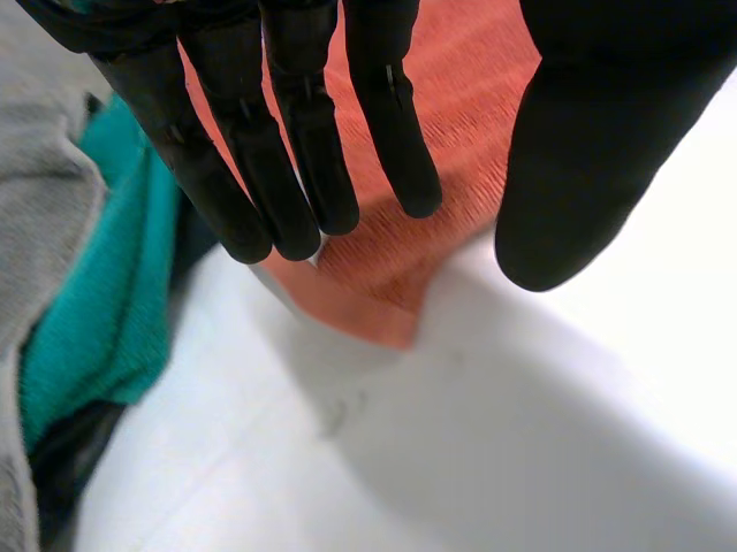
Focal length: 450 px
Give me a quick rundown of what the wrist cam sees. A black robotic hand reaches in from the top over an orange-red cloth lying on a white surface. Along the left side there are grey and teal fabrics with something dark beneath them. The image is a bit blurry, and there are soft shadows on the white surface.
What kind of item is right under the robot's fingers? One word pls Cloth
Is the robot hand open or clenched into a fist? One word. Open
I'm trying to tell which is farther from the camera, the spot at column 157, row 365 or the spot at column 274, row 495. the spot at column 157, row 365
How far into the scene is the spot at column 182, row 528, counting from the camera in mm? 185 mm
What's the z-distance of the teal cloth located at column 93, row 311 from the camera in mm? 216 mm
